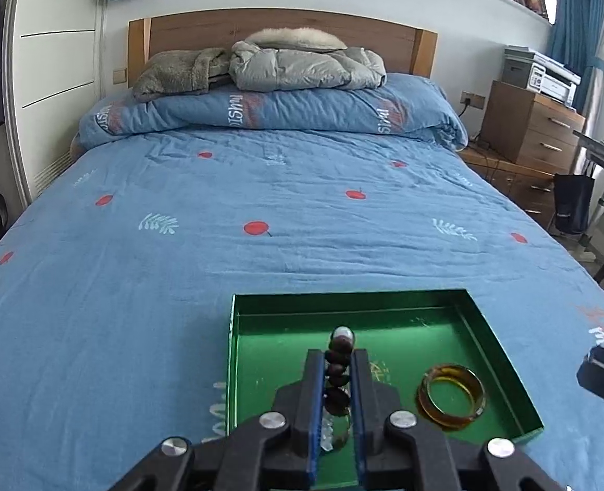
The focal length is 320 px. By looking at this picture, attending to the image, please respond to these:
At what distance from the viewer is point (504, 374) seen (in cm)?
28.5

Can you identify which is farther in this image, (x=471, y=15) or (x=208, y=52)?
(x=471, y=15)

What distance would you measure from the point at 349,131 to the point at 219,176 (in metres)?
0.61

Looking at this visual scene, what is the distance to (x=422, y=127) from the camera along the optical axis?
115.5cm

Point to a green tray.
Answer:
[486, 349]

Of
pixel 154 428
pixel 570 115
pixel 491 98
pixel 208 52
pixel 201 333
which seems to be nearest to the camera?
pixel 154 428

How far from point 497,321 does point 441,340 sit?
0.11 meters

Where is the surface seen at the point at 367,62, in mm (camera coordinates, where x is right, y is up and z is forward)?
(241, 741, 1122)

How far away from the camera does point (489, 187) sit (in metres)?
0.89

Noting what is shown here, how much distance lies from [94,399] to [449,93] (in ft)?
6.45

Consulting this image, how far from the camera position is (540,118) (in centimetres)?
123.9

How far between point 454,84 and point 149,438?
6.460 ft

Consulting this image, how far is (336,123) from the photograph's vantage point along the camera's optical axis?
3.635ft

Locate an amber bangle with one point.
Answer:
[452, 397]

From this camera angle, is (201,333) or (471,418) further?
(201,333)

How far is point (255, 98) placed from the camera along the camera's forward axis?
3.433 ft

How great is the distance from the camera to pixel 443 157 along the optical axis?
3.512 ft

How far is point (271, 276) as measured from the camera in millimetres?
434

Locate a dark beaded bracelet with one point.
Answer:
(340, 379)

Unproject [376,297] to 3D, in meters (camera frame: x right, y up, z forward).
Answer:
(0.089, -0.062, 0.374)
